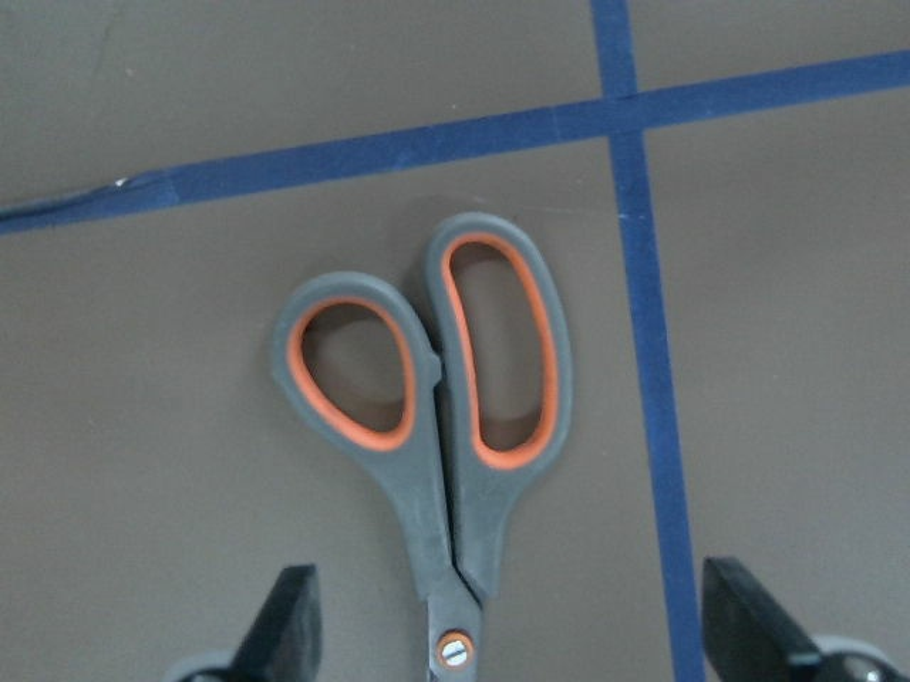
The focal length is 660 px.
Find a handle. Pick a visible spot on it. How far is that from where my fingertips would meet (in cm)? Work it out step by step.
Where the fingertips would meet: at (507, 580), depth: about 16.0 cm
Handle: at (491, 476), depth: about 18.2 cm
Forward = object depth - fingertip depth = 18.2 - 16.0 = 2.2 cm
Right of the fingertips: about -0.3 cm
Down from the fingertips: about -2.1 cm
Total distance = sqrt(forward^2 + right^2 + down^2) = sqrt(2.2^2 + (-0.3)^2 + (-2.1)^2) = 3.1 cm
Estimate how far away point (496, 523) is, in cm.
18.4
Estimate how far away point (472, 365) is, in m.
0.183
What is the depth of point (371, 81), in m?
0.172
